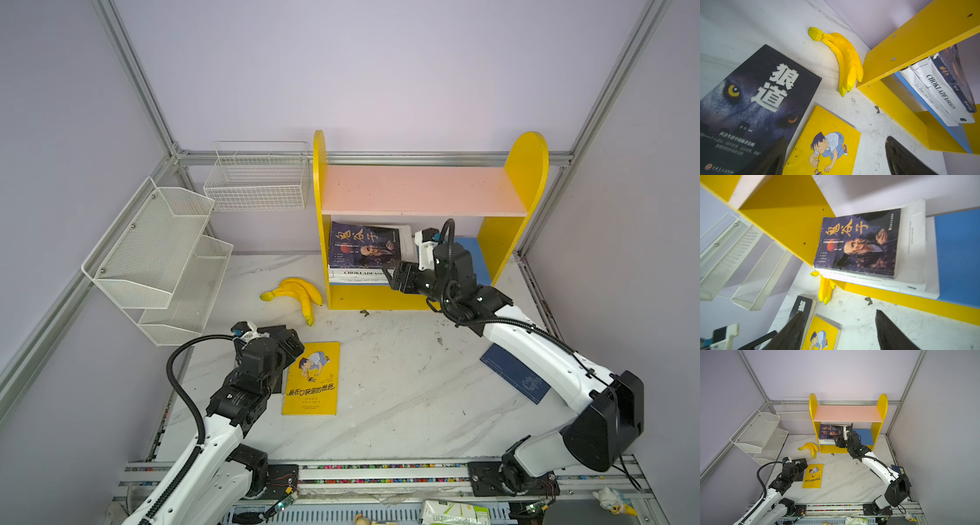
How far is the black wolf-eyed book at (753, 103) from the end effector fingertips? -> Approximately 0.173 meters
